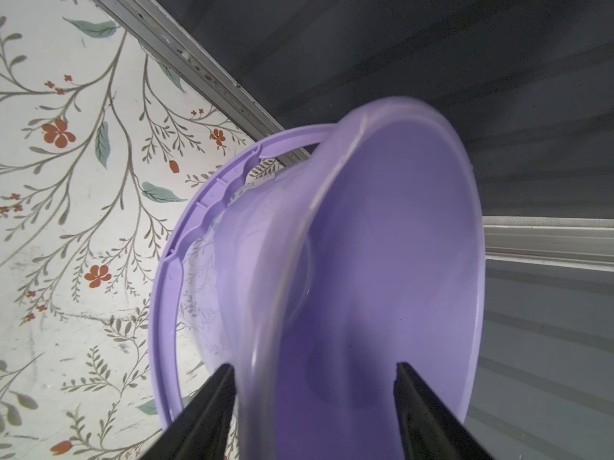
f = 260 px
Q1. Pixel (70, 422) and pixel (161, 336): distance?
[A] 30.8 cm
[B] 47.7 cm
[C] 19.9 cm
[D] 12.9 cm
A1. D

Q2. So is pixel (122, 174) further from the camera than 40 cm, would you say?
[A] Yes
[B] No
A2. B

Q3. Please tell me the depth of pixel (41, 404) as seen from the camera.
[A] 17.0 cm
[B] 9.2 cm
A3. A

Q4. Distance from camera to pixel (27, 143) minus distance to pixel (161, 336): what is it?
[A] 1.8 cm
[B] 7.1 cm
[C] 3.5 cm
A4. C

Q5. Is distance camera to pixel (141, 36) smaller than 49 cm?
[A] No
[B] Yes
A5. B

